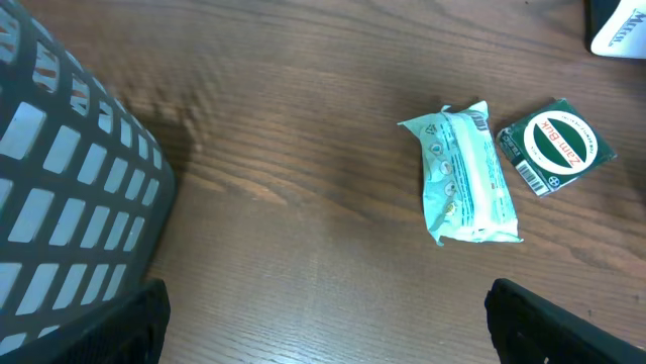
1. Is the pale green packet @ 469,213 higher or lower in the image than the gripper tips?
higher
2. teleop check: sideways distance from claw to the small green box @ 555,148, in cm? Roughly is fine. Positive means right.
19
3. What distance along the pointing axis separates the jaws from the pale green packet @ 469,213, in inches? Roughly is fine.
6
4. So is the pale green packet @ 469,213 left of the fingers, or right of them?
right
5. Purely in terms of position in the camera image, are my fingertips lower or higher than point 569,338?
higher
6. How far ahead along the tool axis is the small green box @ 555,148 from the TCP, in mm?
180
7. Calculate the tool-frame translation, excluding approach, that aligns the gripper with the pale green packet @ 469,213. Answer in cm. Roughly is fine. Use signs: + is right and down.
[11, 6]
